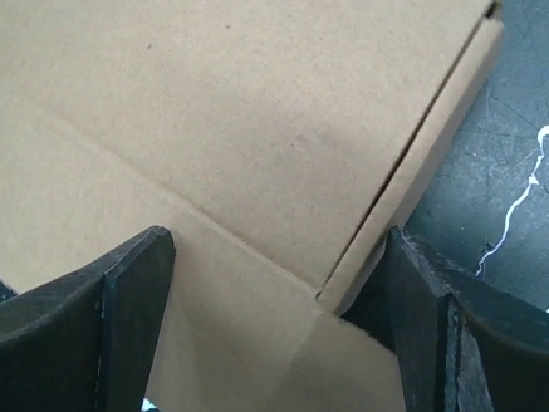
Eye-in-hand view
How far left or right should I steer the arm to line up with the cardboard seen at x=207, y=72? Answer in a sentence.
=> For the fingers to line up with the cardboard seen at x=207, y=72, the hand should shift 1.9 centimeters to the left.
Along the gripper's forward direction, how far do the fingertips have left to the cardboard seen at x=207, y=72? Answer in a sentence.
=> In the pointing direction, the distance still to close between the jaws and the cardboard seen at x=207, y=72 is 4.0 centimeters.
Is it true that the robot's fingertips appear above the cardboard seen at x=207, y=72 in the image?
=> No.
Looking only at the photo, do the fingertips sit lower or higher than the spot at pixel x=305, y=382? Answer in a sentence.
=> In the photo, the fingertips appear higher than the spot at pixel x=305, y=382.
